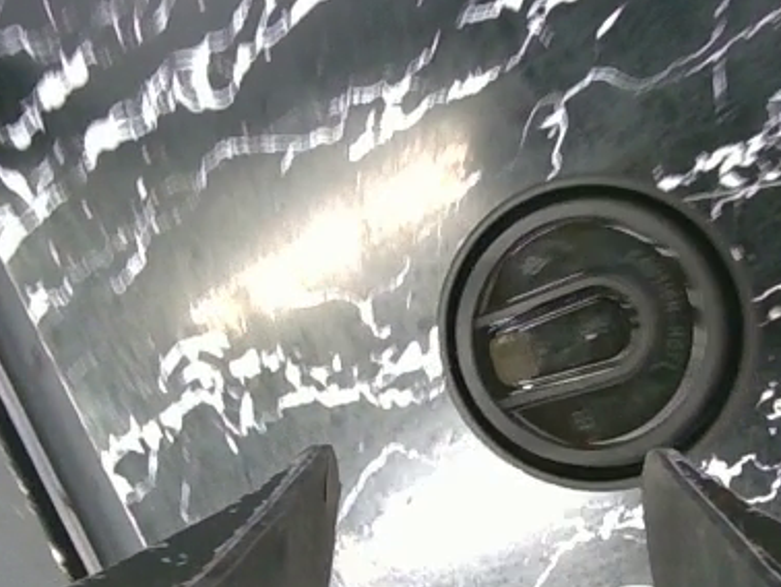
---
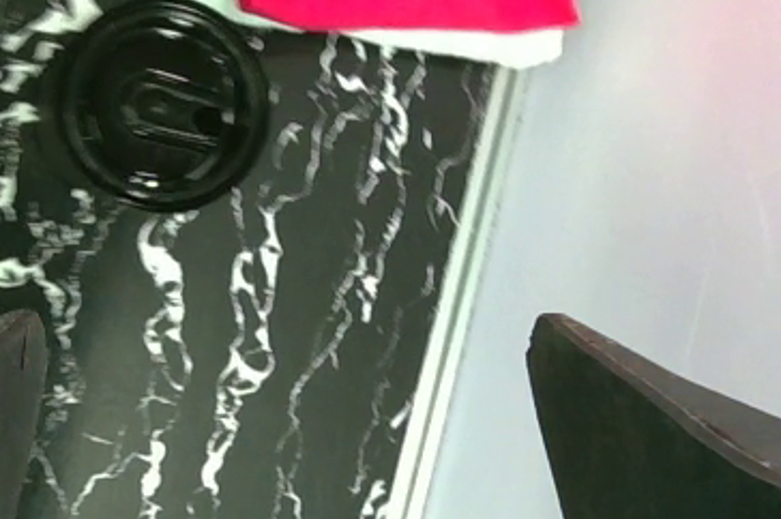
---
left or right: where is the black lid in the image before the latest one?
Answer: right
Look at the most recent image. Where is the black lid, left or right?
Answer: left
